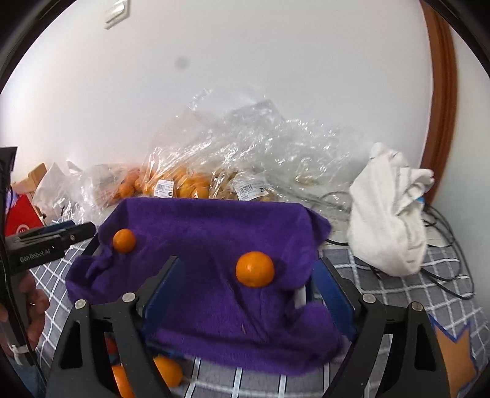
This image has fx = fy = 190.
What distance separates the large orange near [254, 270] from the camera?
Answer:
187 mm.
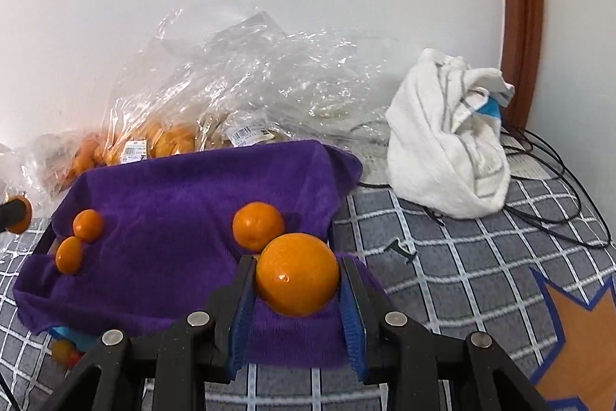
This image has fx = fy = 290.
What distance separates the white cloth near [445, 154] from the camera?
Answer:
221 mm.
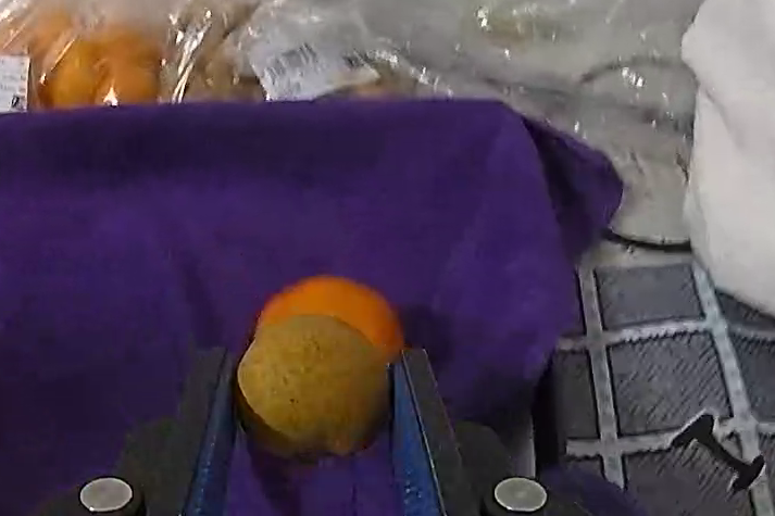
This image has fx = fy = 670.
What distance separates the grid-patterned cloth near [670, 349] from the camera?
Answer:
189 mm.
